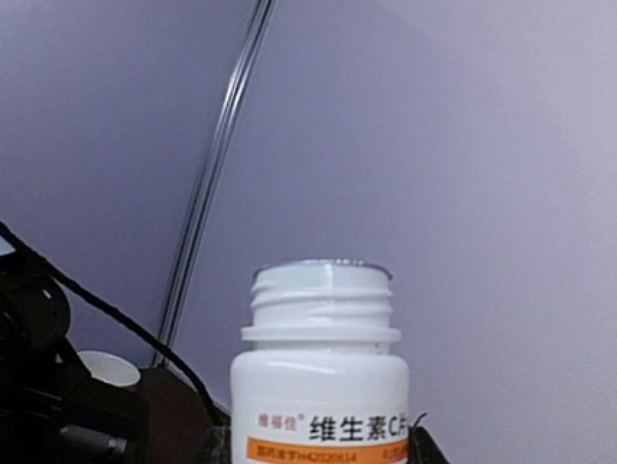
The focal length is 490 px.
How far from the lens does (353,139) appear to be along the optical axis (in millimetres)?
817

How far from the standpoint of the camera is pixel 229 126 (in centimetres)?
99.0

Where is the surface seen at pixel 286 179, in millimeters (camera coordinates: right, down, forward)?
(-39, -94, 889)

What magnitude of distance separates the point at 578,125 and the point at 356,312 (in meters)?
0.659

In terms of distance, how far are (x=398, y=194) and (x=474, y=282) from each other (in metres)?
0.185

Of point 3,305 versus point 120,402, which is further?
point 120,402

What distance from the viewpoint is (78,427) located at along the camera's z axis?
27.6 centimetres

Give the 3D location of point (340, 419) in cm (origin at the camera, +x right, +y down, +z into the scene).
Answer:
(0.5, 2.9, 7.1)

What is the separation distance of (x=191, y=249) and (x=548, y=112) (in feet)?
2.362

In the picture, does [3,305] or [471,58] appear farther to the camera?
[471,58]

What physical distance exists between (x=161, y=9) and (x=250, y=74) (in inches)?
9.85

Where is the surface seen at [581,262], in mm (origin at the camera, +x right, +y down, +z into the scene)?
(360, 46, 579)

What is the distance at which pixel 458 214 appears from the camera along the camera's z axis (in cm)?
69.3

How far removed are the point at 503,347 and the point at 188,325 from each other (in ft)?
2.063

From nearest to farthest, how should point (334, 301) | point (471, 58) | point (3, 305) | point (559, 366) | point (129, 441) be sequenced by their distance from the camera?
1. point (334, 301)
2. point (3, 305)
3. point (129, 441)
4. point (559, 366)
5. point (471, 58)

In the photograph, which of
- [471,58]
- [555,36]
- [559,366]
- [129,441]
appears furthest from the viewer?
[471,58]

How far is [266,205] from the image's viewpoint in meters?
0.909

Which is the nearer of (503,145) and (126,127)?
(503,145)

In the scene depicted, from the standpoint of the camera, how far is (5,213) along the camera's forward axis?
0.681 m

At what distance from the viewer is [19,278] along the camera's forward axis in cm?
27.9

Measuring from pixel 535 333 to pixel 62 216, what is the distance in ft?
2.483

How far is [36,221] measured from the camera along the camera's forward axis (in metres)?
0.730

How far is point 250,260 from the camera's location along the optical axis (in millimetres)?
912
